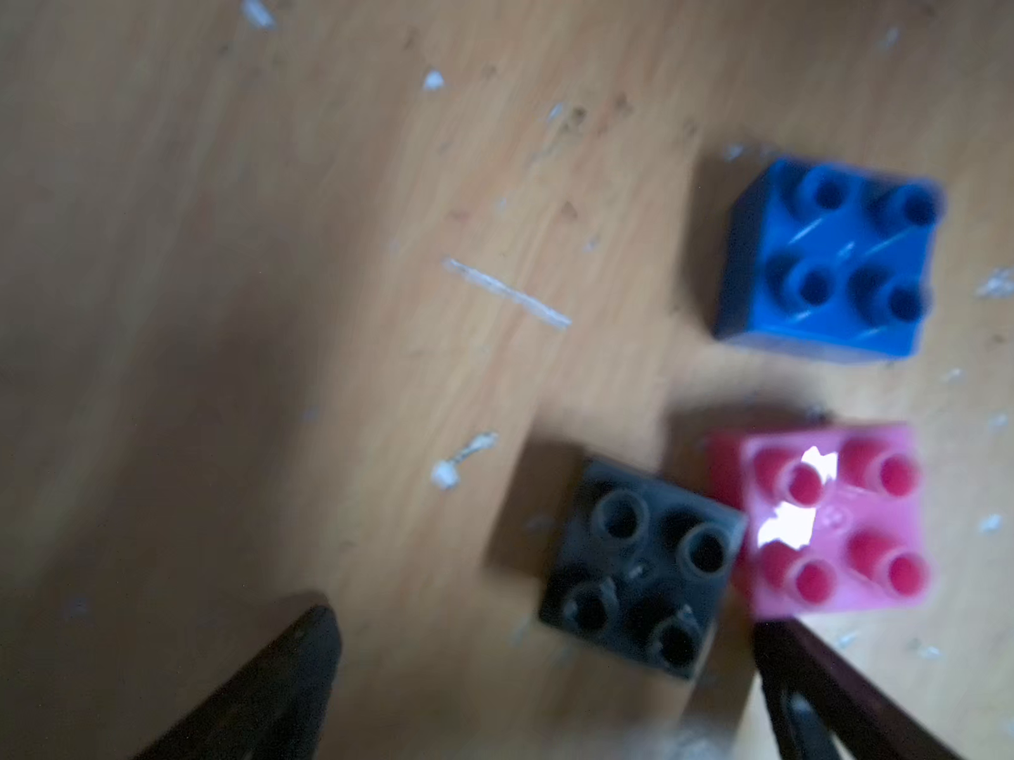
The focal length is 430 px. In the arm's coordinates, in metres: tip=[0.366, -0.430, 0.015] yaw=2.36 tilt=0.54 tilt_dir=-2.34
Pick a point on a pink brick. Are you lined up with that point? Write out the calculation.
Pink brick: at (836, 520)
Spot straight below the gripper: (535, 625)
Offset right in the image: about 0.057 m
Offset up in the image: about 0.025 m
Image right, in the arm's axes = (cos(yaw), sin(yaw)) = (cos(2.36), sin(2.36)) = (-0.710, 0.704)
Image up, in the arm's axes = (-sin(yaw), cos(yaw)) = (-0.704, -0.710)
Move = offset right * image right + offset up * image up = 0.057 * (-0.710, 0.704) + 0.025 * (-0.704, -0.710) = (-0.058, 0.022) m
Target = tip + move = (0.366, -0.430) + (-0.058, 0.022) = (0.308, -0.408) m
Distance to move = sqrt((-0.058)^2 + 0.022^2) = 0.062 m
Lined up (within 0.02 m)? 0.062 >= 0.02, so no
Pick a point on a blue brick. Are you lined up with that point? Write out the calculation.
Blue brick: at (827, 257)
Spot straight below the gripper: (535, 625)
Offset right in the image: about 0.055 m
Offset up in the image: about 0.071 m
Image right, in the arm's axes = (cos(yaw), sin(yaw)) = (cos(2.36), sin(2.36)) = (-0.710, 0.704)
Image up, in the arm's axes = (-sin(yaw), cos(yaw)) = (-0.704, -0.710)
Move = offset right * image right + offset up * image up = 0.055 * (-0.710, 0.704) + 0.071 * (-0.704, -0.710) = (-0.089, -0.012) m
Target = tip + move = (0.366, -0.430) + (-0.089, -0.012) = (0.277, -0.442) m
Distance to move = sqrt((-0.089)^2 + (-0.012)^2) = 0.090 m
Lined up (within 0.02 m)? 0.090 >= 0.02, so no
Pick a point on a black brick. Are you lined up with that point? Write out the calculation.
Black brick: at (637, 565)
Spot straight below the gripper: (535, 625)
Offset right in the image: about 0.019 m
Offset up in the image: about 0.018 m
Image right, in the arm's axes = (cos(yaw), sin(yaw)) = (cos(2.36), sin(2.36)) = (-0.710, 0.704)
Image up, in the arm's axes = (-sin(yaw), cos(yaw)) = (-0.704, -0.710)
Move = offset right * image right + offset up * image up = 0.019 * (-0.710, 0.704) + 0.018 * (-0.704, -0.710) = (-0.026, 0.001) m
Target = tip + move = (0.366, -0.430) + (-0.026, 0.001) = (0.340, -0.429) m
Distance to move = sqrt((-0.026)^2 + 0.001^2) = 0.026 m
Lined up (within 0.02 m)? 0.026 >= 0.02, so no
